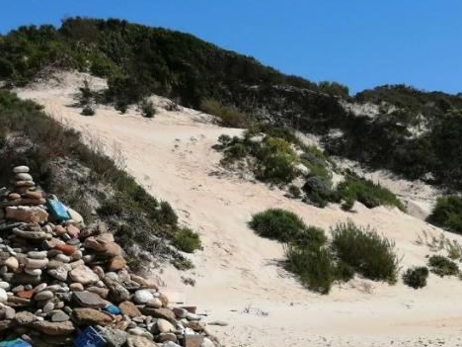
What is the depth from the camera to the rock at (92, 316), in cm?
646.5
